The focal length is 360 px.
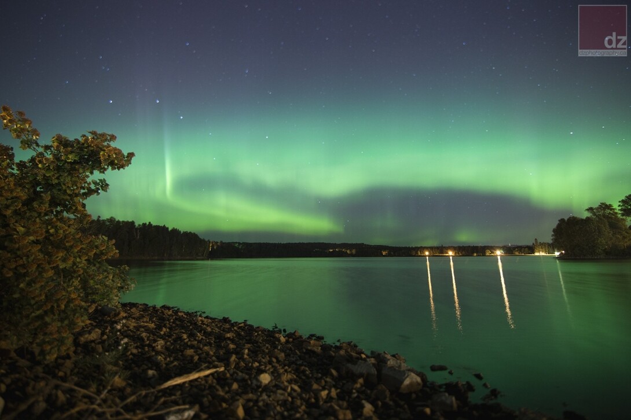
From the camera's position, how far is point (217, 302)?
73.7ft

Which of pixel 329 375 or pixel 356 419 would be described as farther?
pixel 329 375

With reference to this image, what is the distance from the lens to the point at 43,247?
24.7ft

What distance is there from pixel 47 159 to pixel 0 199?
219cm

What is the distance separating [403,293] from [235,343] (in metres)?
22.6

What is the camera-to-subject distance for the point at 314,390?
6402 mm

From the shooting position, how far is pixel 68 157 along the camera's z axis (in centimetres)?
916

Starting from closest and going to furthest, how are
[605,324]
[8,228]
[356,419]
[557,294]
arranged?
[356,419], [8,228], [605,324], [557,294]

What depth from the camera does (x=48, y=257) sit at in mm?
7297

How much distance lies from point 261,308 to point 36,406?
50.6 ft

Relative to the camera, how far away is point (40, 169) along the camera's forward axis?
29.7 ft

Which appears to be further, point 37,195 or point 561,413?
point 37,195

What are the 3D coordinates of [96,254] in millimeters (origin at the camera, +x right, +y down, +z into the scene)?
(-6114, 1236, 9984)

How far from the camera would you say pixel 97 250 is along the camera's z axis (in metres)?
9.38

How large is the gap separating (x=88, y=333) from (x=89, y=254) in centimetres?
172

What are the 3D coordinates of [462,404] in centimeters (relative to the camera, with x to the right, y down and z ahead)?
(278, 367, 675)

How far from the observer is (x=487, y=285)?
3591cm

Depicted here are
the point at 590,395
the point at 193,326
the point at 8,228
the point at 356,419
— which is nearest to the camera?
the point at 356,419

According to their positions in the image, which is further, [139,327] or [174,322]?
[174,322]

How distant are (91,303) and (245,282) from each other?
29.7 metres

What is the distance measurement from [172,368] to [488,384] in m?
7.15

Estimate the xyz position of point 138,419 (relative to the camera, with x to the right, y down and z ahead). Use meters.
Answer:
(-2.43, 2.87, 4.91)

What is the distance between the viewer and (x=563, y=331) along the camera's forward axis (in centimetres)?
1492
